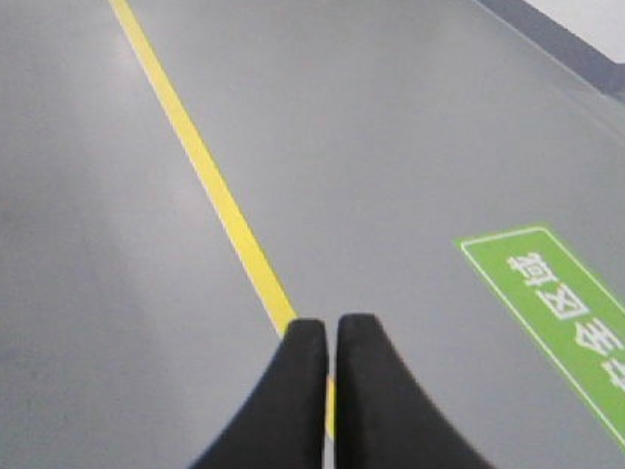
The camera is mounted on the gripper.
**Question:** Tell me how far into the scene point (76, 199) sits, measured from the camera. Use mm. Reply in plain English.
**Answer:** The distance from the camera to point (76, 199) is 1666 mm.

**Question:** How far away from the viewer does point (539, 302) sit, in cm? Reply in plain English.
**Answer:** Point (539, 302) appears at a camera distance of 162.7 cm.

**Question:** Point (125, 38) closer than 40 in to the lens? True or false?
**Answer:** false

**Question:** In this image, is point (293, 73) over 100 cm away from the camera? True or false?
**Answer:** true

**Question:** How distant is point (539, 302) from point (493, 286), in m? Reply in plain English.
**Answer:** Between point (493, 286) and point (539, 302), the distance is 0.101 m.

